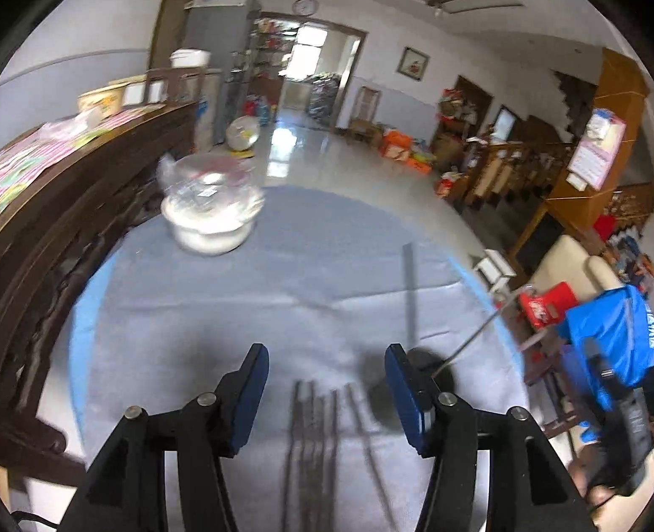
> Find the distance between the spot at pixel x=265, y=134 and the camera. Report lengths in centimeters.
324.0 centimeters.
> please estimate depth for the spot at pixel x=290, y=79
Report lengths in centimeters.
369.9 centimeters.
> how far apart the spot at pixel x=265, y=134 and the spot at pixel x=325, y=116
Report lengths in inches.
61.4 inches.
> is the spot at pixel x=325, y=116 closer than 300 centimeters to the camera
No.
